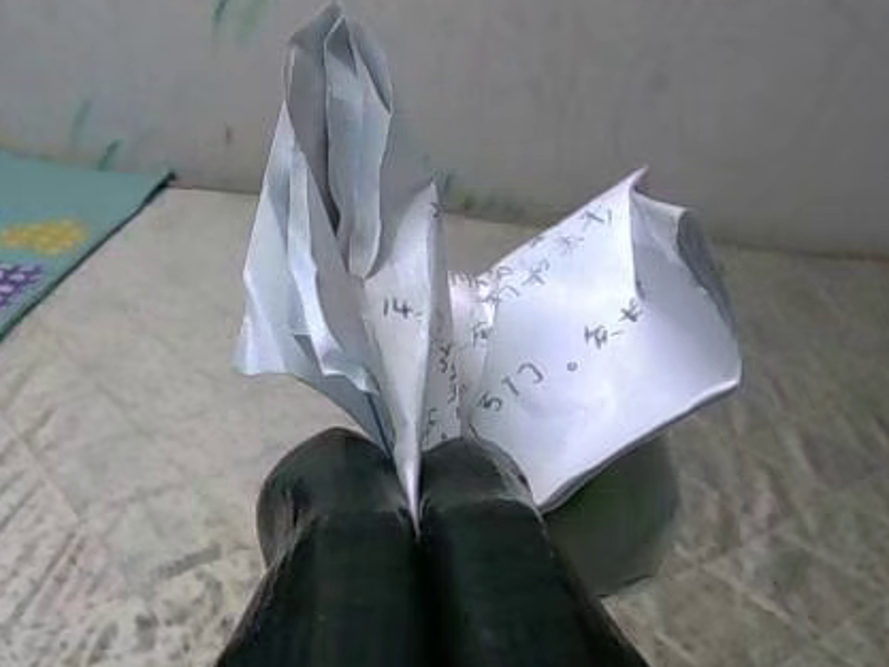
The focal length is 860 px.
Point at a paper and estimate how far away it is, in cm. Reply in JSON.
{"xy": [563, 354], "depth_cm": 12.6}
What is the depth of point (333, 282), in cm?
10.8
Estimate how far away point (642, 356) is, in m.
0.120
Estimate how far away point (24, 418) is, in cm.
79.0
